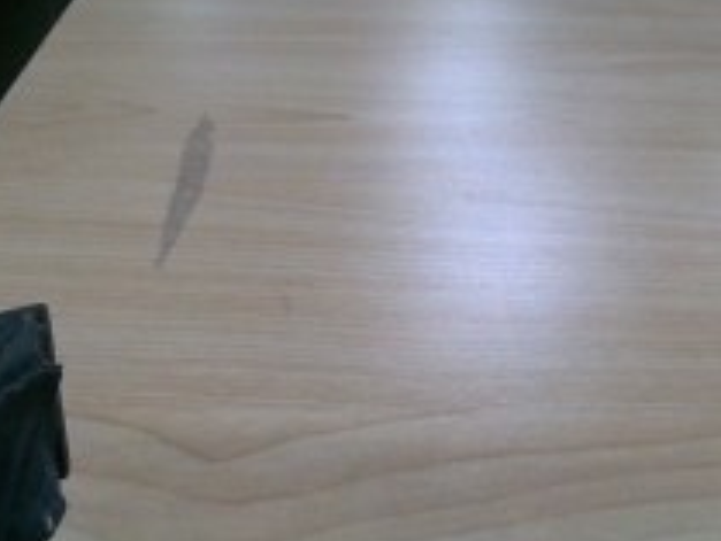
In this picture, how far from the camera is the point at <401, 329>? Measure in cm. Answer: approximately 18.9 centimeters
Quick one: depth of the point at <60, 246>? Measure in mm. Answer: approximately 208 millimeters
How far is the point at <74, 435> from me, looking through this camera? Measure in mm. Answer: approximately 155 millimeters
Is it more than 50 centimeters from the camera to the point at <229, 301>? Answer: nope
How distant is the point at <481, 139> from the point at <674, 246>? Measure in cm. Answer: approximately 8.1 centimeters
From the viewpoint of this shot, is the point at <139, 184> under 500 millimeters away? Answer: yep
